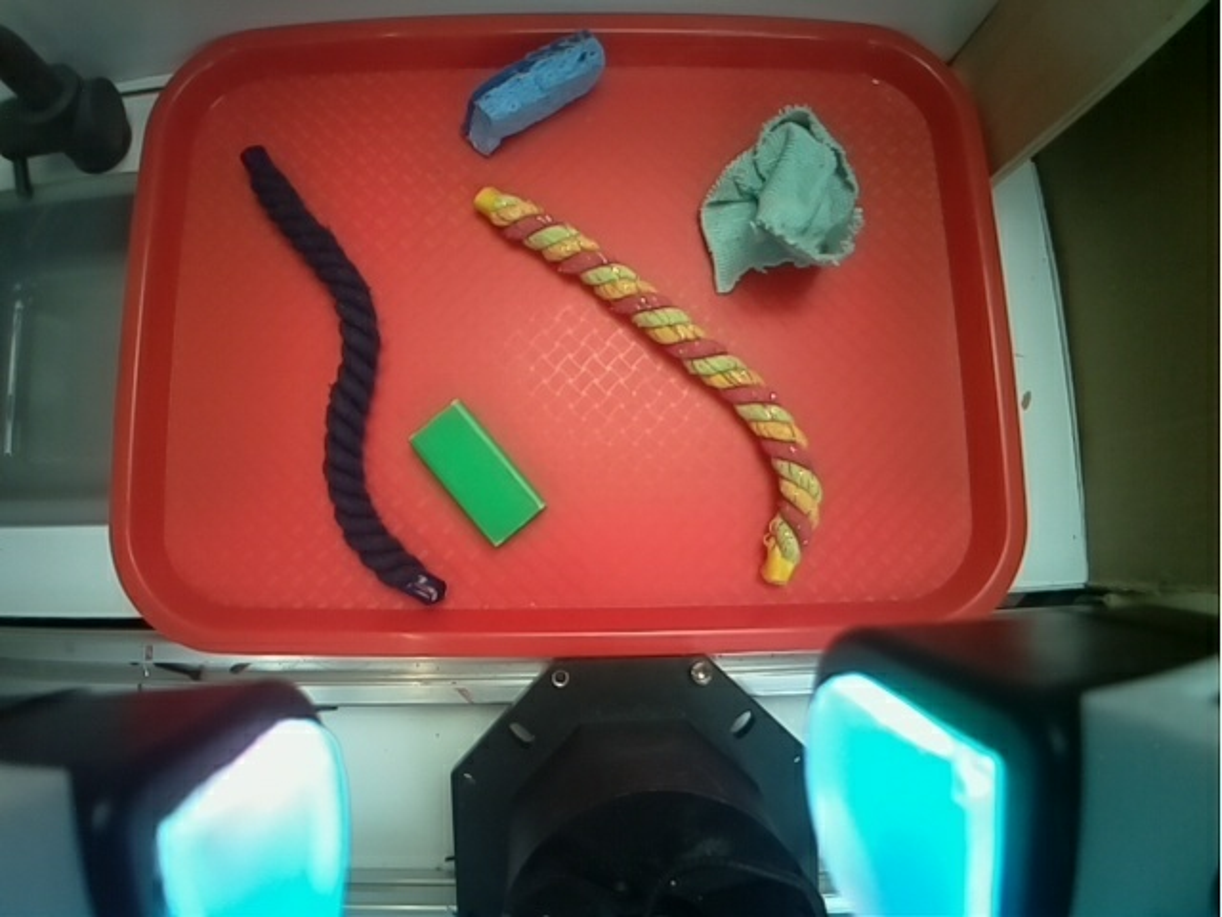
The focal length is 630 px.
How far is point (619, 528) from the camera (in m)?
0.283
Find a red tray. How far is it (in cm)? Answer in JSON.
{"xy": [884, 348], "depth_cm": 29.5}
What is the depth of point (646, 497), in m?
0.285
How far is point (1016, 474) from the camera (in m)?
0.279
